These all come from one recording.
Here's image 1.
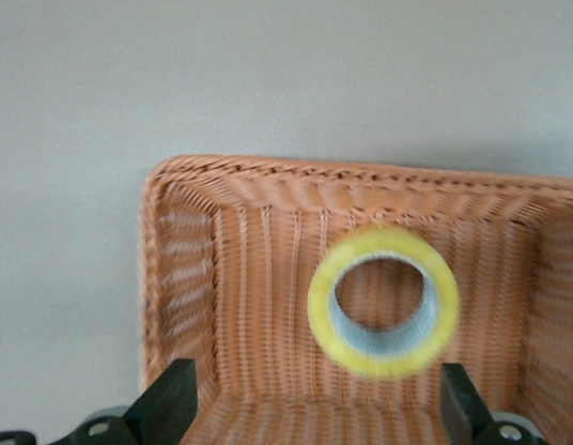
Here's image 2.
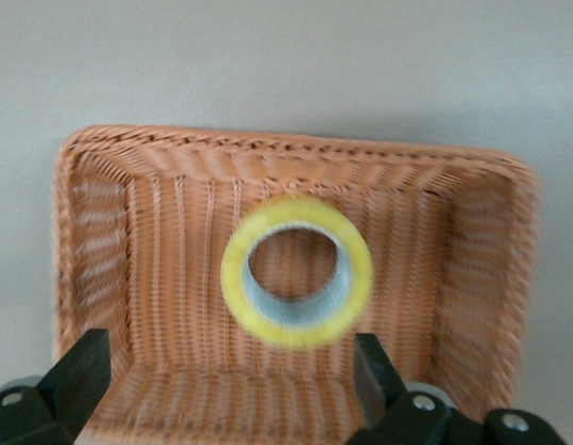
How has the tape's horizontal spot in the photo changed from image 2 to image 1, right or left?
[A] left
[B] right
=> [B]
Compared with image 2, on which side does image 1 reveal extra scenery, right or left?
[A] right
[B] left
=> [B]
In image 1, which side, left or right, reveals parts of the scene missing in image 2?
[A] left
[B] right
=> [A]
